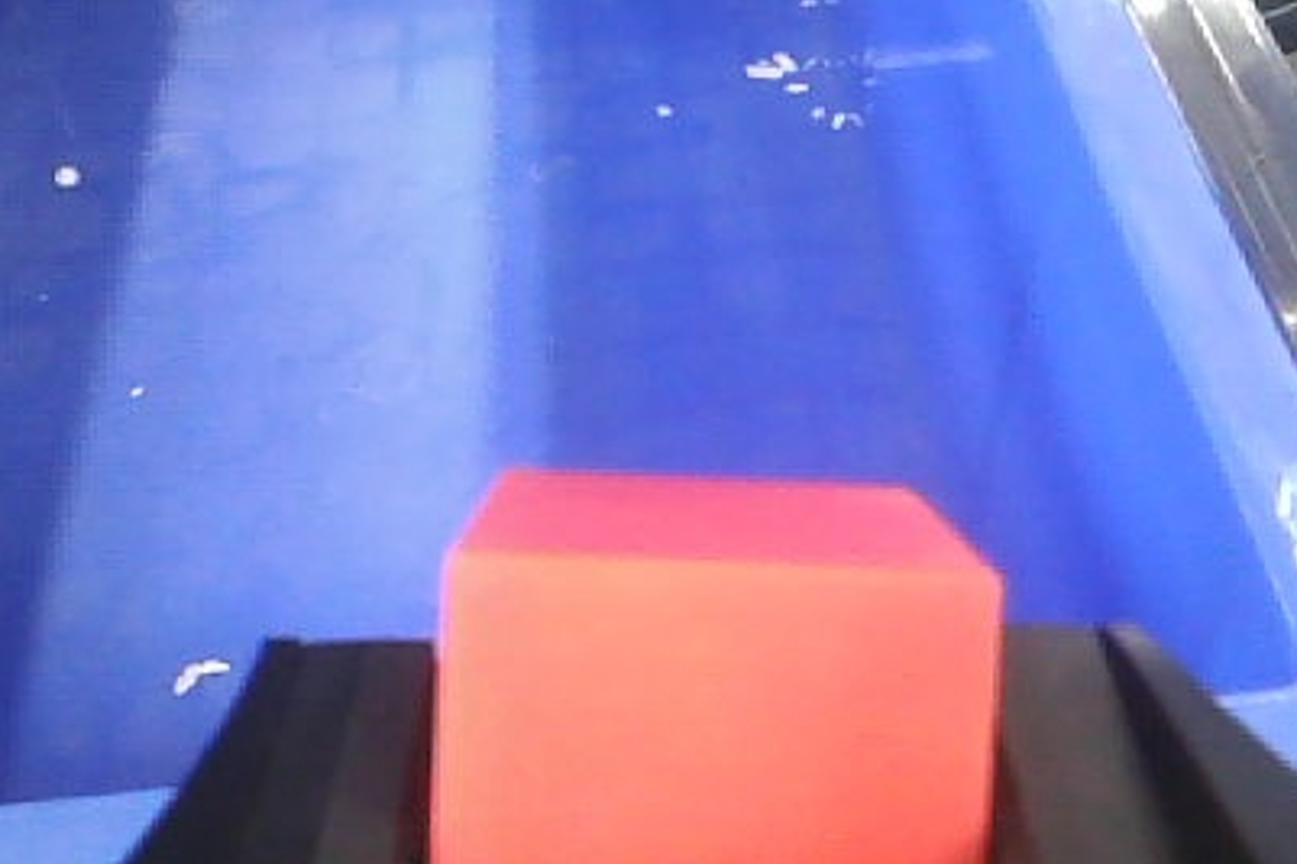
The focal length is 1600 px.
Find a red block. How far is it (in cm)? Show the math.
Pixel: (716, 784)
Endpoints: (433, 780), (992, 804)
Span in pixels = √((992 - 433)² + (804 - 780)²) = 560 px
True span ≈ 3.3 cm
Depth = focal length × true span / span in pixels = 1600 × 3.3 / 560 = 9.4 cm
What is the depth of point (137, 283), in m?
0.507
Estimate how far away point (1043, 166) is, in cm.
31.9
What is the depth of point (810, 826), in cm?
9.6
